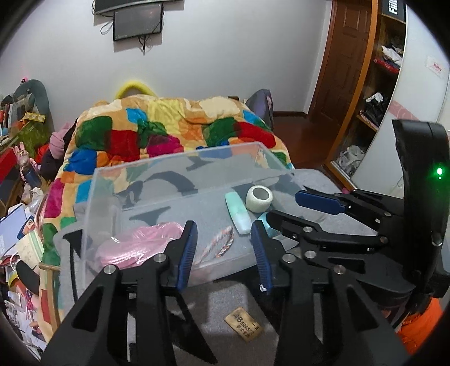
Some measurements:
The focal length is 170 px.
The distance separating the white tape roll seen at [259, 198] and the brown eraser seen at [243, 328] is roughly 18.5 cm.
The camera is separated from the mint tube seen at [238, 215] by 23.3 cm.
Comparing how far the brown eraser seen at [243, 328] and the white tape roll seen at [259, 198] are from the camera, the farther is the white tape roll.
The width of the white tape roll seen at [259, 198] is 3.7 cm.
